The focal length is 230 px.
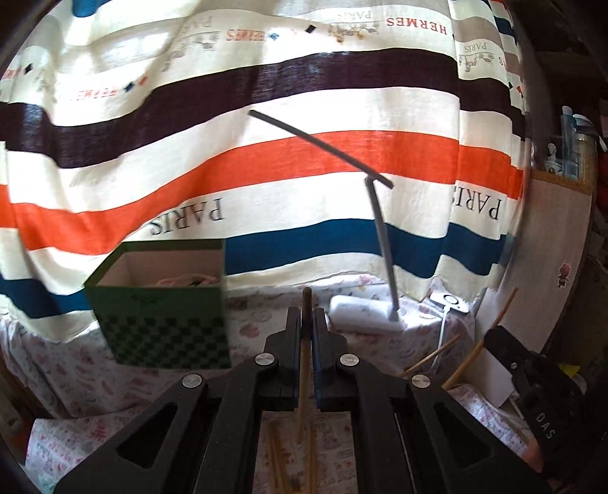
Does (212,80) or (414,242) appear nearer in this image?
(212,80)

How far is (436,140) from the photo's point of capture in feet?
0.783

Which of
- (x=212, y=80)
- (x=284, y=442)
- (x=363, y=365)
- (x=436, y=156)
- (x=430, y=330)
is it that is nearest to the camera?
(x=363, y=365)

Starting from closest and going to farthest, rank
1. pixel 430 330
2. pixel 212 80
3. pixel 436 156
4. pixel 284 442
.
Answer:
pixel 212 80, pixel 436 156, pixel 284 442, pixel 430 330

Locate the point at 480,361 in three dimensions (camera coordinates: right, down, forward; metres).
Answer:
(0.422, 0.254, 0.388)

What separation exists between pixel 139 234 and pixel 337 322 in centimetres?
34.4

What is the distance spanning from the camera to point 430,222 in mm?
286

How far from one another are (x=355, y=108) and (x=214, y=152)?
20.9cm

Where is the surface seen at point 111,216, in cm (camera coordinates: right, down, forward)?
(-24.2, -4.7, 21.9)

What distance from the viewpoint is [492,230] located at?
278 mm

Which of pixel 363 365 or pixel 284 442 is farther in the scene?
pixel 284 442

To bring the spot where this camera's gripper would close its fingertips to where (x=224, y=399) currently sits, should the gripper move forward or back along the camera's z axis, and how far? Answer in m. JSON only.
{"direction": "back", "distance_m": 0.075}

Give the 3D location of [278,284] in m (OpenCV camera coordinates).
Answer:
(-0.041, 0.052, 0.397)

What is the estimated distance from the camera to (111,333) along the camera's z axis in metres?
0.202

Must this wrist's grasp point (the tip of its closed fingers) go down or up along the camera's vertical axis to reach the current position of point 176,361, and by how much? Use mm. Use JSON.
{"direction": "down", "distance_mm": 103}

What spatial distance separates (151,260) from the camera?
0.308m

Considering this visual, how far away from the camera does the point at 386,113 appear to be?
264mm

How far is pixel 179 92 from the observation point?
7.15 inches

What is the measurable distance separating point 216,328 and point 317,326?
0.176 metres

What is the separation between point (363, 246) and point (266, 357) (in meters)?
0.338

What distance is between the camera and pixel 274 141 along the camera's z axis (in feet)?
1.045

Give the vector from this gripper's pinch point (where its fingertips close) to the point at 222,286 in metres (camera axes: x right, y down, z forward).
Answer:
(-0.080, -0.002, 0.093)

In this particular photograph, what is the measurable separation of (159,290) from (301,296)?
0.261 meters

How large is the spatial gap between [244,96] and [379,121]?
7.63 inches

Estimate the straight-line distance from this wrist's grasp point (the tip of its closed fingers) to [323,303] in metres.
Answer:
0.302

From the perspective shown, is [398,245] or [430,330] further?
[430,330]

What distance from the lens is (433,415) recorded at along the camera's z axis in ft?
0.151
